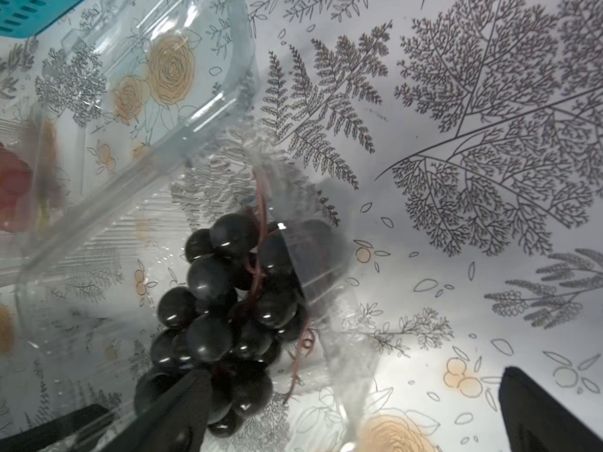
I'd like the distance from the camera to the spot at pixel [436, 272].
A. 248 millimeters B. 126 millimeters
B
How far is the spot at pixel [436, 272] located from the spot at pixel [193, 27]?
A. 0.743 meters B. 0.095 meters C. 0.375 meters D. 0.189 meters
D
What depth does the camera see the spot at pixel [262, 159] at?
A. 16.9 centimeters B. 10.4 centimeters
A
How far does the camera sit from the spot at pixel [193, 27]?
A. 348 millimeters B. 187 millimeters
B
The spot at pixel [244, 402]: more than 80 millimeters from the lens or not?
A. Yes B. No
A
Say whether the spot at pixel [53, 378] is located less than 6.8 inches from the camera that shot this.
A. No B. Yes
A
